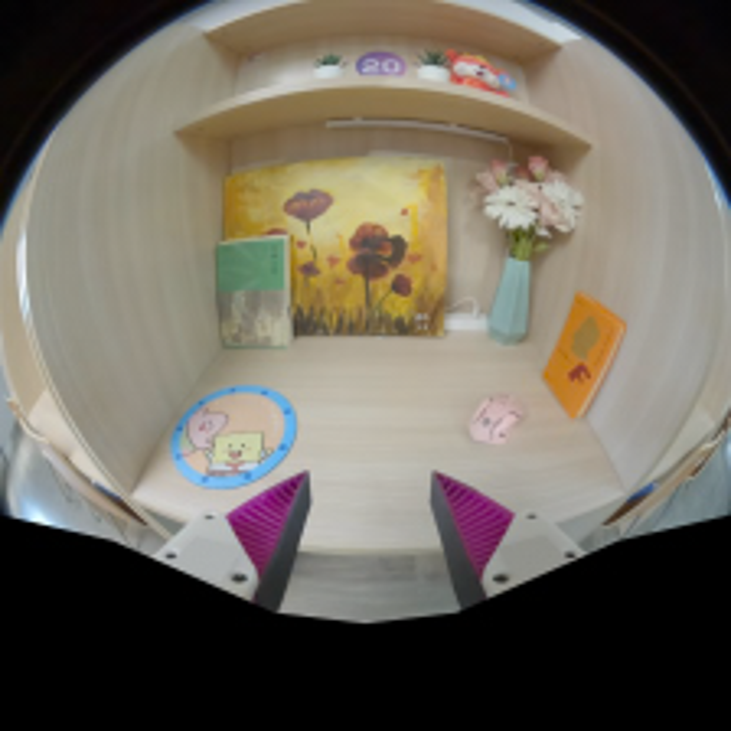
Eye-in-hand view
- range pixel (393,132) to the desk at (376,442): 62.7 centimetres
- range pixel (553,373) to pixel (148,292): 72.2 centimetres
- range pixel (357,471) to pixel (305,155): 63.8 centimetres
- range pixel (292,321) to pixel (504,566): 61.1 centimetres
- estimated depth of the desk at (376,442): 38.9 centimetres
